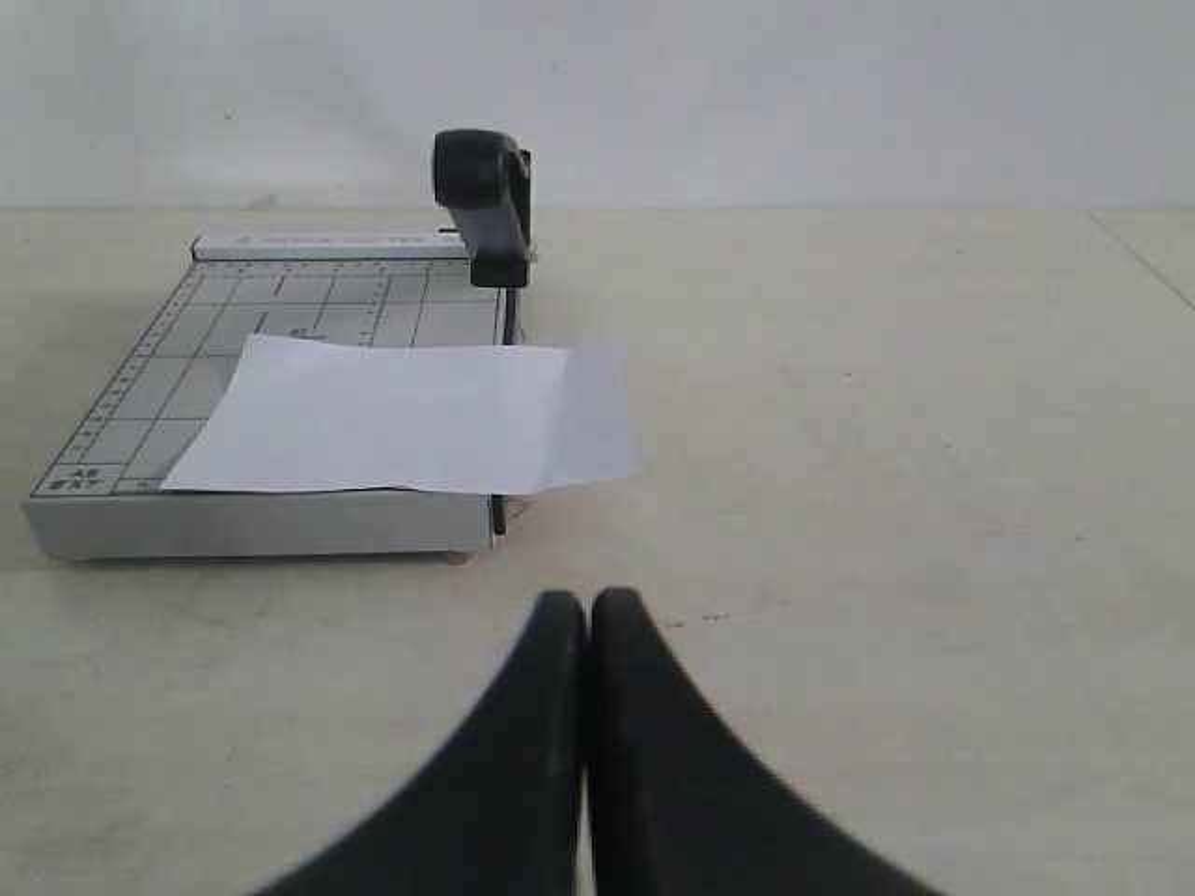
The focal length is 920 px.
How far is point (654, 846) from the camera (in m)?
0.065
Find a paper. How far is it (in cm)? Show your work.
Location: (312, 415)
Endpoints: (215, 412), (630, 424)
Apparent span = √((630 - 215)² + (424 - 412)²) = 415 px
Real span ≈ 18.0 cm
Depth = focal length × real span / apparent span = 920 × 18.0 / 415 = 39.9 cm
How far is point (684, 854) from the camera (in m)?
0.064
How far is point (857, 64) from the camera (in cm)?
61.5
